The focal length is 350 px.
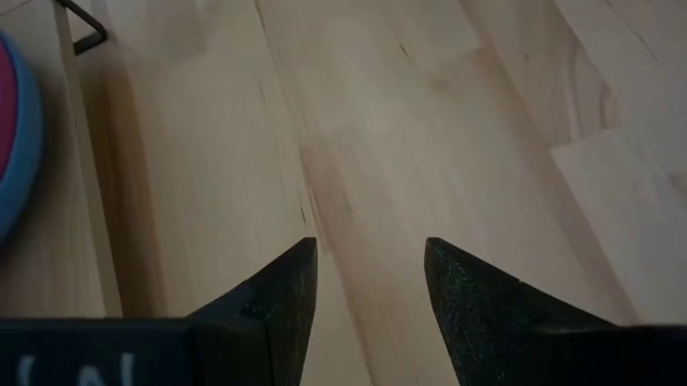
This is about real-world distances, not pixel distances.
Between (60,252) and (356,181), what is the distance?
17.0cm

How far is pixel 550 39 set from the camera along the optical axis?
21.3 cm

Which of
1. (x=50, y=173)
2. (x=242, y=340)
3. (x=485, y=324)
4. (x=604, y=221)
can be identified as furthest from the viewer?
(x=50, y=173)

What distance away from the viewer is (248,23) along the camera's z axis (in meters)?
0.260

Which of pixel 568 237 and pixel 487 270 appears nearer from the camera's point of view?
pixel 487 270

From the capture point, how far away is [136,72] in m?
0.270

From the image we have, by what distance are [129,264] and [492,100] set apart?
25.6 cm

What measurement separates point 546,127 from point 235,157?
195mm

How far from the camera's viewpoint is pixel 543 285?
0.182 metres

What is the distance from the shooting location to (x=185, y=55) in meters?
0.264

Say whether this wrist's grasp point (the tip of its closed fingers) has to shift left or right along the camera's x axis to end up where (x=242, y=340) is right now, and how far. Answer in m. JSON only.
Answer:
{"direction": "left", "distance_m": 0.025}

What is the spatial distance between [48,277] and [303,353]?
7.07 inches

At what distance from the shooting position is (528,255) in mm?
186

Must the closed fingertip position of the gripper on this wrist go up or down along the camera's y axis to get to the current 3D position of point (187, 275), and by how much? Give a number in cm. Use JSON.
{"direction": "down", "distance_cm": 3.1}

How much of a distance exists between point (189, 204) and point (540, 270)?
0.217 metres

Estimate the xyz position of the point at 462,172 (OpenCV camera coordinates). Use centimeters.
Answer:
(6.8, -1.4, 20.3)

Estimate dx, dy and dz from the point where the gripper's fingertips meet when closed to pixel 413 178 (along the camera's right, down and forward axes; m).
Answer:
(0.030, -0.030, 0.098)

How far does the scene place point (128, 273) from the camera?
22.8cm

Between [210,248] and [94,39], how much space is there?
211 mm

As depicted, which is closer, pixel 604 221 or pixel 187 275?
pixel 604 221

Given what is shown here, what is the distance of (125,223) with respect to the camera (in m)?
0.238

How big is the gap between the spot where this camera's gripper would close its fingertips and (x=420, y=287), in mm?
94

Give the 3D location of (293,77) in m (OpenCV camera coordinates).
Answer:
(-0.036, -0.082, 0.241)

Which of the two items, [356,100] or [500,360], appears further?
[356,100]

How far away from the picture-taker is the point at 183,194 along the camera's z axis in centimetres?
23.5

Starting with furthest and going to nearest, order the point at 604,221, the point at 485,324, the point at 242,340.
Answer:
the point at 604,221
the point at 485,324
the point at 242,340

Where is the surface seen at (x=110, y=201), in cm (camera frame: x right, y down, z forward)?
(-16.8, 0.4, 24.5)
